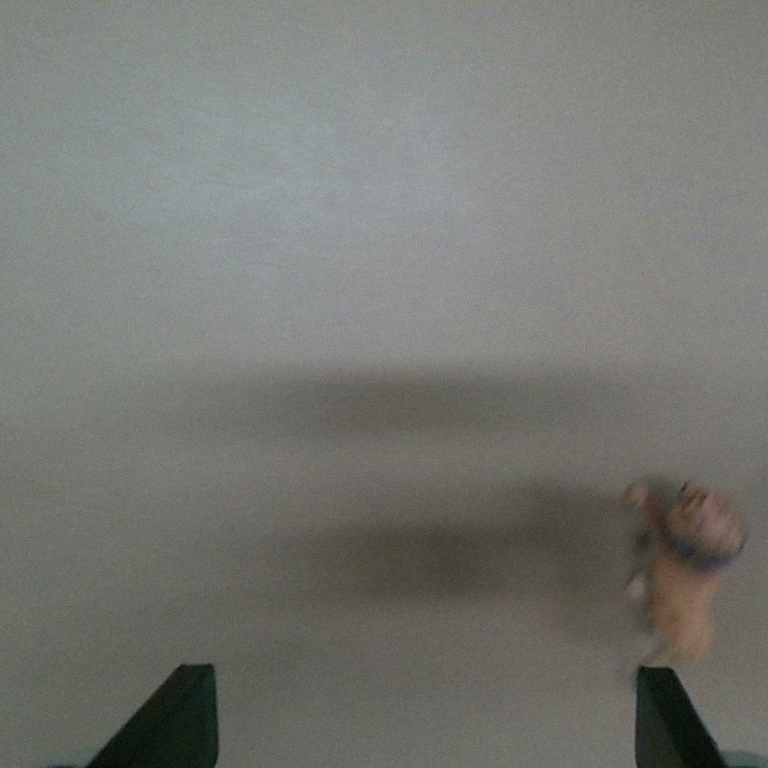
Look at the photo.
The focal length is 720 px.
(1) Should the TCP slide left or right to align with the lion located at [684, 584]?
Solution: Right.
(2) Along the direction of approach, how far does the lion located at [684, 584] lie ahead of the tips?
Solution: 6.5 in.
